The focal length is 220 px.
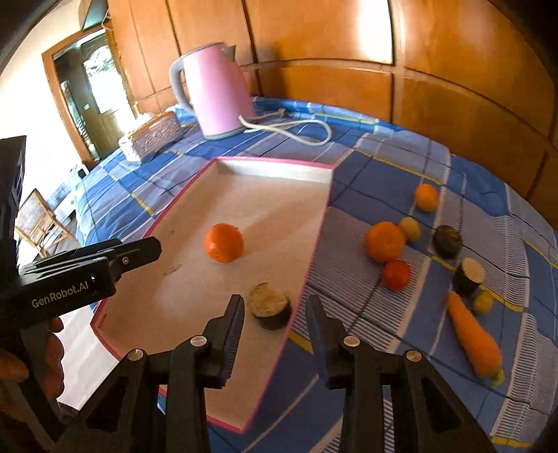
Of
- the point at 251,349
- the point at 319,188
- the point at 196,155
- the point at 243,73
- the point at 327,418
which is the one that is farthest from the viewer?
the point at 243,73

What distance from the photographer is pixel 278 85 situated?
0.477 metres

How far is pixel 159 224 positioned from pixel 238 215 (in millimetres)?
103

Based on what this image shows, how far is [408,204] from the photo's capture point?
0.251m

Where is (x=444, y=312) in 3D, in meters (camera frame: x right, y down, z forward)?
(0.167, 0.067, 0.154)

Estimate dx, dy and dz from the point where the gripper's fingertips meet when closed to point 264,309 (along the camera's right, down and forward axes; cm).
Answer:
(-0.8, 1.4, 3.0)

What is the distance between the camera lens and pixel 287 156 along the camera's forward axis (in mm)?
355

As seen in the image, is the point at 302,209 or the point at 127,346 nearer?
the point at 127,346

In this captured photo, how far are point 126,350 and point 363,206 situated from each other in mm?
324

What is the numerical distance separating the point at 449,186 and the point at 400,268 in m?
0.226

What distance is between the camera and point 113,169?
0.555 meters

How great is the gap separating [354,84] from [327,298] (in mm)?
469

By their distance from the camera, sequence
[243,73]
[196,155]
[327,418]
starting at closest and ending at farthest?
[327,418], [196,155], [243,73]

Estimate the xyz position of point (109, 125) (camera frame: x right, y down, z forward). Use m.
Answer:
(-2.985, -2.126, 2.573)

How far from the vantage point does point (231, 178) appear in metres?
0.321

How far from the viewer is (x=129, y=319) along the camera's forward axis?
0.188 m

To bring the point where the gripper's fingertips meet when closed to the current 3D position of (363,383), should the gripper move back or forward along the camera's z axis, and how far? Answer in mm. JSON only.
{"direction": "back", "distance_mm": 76}

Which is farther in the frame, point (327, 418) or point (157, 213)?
point (157, 213)

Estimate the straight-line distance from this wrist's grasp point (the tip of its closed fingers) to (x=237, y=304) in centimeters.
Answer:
3.1

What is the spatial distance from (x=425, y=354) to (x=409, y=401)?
0.134 meters

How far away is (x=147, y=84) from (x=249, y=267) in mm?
1287

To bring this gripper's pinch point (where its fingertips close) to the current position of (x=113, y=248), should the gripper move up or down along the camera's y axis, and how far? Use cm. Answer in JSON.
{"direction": "up", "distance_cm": 3.3}

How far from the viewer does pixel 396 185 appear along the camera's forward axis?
0.908 feet

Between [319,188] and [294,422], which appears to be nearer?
[294,422]

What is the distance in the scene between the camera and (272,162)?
0.959 feet

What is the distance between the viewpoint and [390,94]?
333 mm

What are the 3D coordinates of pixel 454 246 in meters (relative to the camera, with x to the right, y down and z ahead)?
(0.203, 0.004, 0.179)
